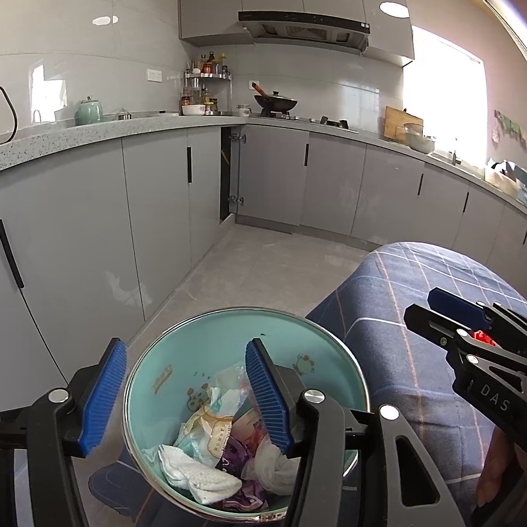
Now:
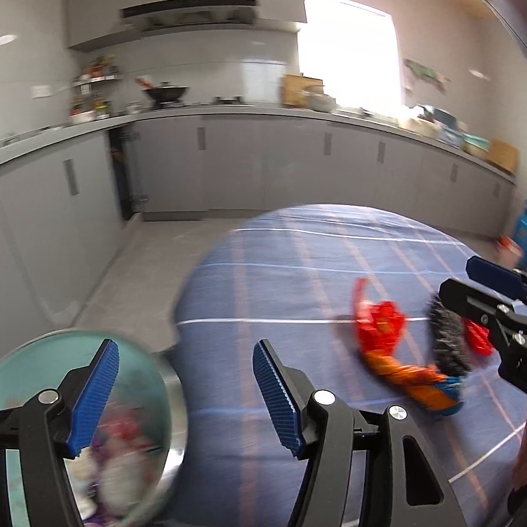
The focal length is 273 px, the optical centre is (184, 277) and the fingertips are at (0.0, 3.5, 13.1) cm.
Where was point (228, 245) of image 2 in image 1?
[375, 263]
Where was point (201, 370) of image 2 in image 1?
[384, 357]
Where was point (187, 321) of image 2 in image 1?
[364, 318]
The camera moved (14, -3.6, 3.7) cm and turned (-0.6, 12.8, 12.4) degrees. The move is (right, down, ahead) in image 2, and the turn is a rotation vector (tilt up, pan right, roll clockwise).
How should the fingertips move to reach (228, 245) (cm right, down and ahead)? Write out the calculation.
Same point in image 1: (375, 263)
Lens distortion: too large to triangulate
Depth by eye: about 35.7 cm
Right of the camera = (x - centre x) * depth / focal length = (228 - 184) * 35.7 / 273 = 5.8 cm
Down from the camera = (y - centre y) * depth / focal length = (245 - 277) * 35.7 / 273 = -4.2 cm
From the fingertips = (right, down, depth) - fingertips = (5.8, -4.2, 35.7) - (0.0, 3.5, 13.1) = (5.8, -7.7, 22.6) cm
Between the fingers? no
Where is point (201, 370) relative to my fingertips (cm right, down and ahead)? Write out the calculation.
Same point in image 1: (384, 357)
Lens distortion: too large to triangulate
Depth by eye: about 20.1 cm
Right of the camera: about 1.3 cm
Down from the camera: about 7.2 cm
From the fingertips = (right, down, depth) - fingertips = (1.3, 7.2, 20.1) - (0.0, 3.5, 13.1) = (1.3, 3.7, 7.0) cm
Between the fingers? no
